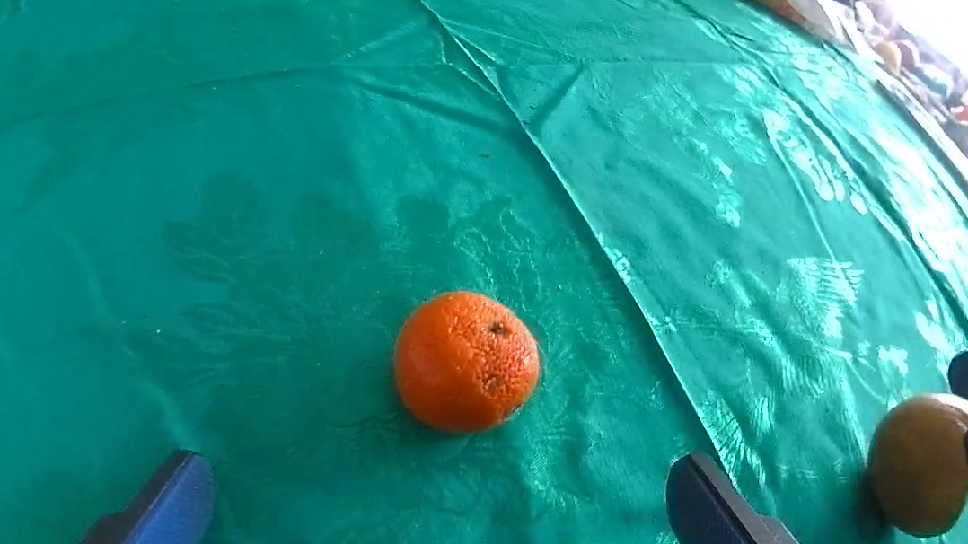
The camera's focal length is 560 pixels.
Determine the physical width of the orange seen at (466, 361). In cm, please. 3 centimetres
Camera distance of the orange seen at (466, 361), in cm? 11 centimetres
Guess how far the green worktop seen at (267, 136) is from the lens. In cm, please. 18 centimetres
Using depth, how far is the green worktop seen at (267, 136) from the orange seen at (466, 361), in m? 0.11 metres
